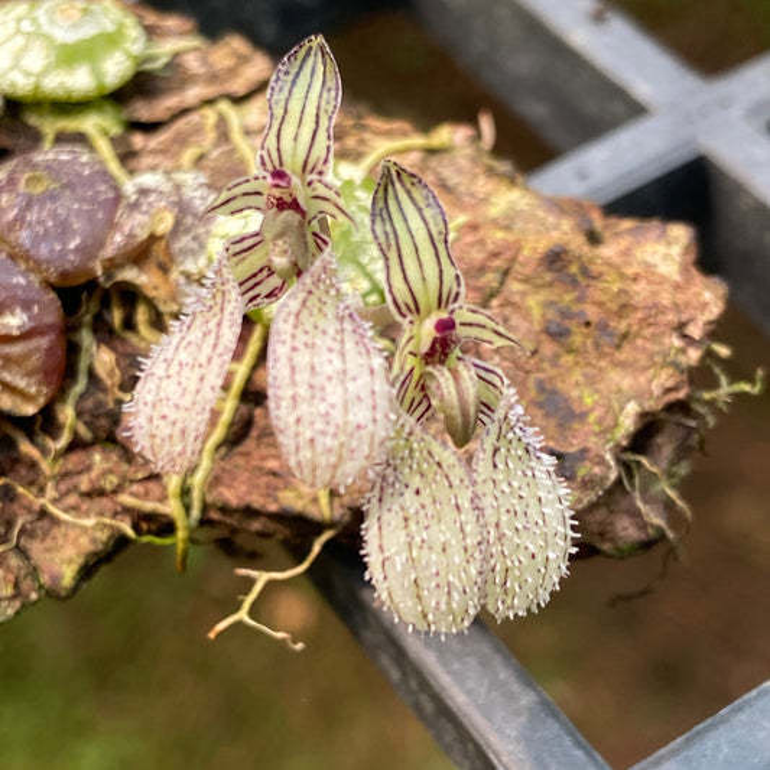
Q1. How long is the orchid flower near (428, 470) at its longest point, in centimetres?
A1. 1.9 cm.

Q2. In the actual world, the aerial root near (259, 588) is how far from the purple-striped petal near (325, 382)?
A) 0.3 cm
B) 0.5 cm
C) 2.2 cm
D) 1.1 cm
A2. C) 2.2 cm

